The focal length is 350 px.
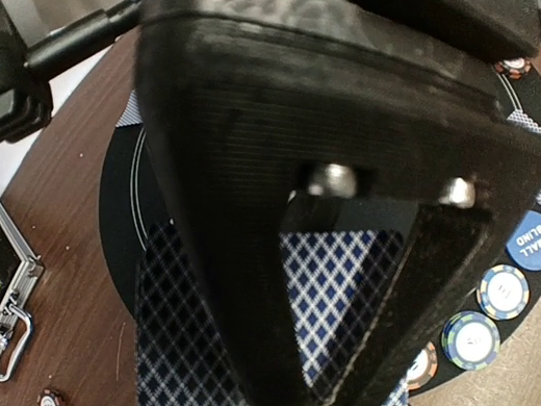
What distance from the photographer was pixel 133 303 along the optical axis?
0.293m

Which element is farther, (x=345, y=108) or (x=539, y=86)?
(x=539, y=86)

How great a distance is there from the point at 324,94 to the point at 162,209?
31.1 cm

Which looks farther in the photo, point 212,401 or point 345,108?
point 212,401

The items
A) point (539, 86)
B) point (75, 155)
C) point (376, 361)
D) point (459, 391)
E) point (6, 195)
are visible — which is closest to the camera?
point (376, 361)

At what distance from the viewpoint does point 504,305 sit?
0.204 meters

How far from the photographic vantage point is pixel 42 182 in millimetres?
406

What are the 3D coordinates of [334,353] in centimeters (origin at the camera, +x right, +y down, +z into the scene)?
(1.4, 3.2, 7.0)

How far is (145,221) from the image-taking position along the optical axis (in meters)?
0.324

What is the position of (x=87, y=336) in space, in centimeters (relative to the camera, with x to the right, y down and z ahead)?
(-18.0, 12.8, 29.5)

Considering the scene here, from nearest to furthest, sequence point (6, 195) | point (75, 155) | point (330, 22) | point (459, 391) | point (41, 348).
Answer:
point (330, 22), point (459, 391), point (41, 348), point (75, 155), point (6, 195)

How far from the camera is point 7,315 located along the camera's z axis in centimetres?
31.5

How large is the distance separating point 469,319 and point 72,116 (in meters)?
0.527

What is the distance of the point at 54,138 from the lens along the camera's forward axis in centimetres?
43.7

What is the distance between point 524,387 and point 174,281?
259 millimetres

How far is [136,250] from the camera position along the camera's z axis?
0.313 meters

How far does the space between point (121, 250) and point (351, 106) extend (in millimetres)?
328

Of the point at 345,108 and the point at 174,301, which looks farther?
the point at 174,301

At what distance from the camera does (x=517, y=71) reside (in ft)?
0.886

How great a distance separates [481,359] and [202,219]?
0.240 m

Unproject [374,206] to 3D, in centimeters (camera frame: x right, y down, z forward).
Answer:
(8.1, 0.2, 26.6)

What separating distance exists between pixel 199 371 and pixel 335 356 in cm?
2.9

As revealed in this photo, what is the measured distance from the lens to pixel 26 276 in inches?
12.74
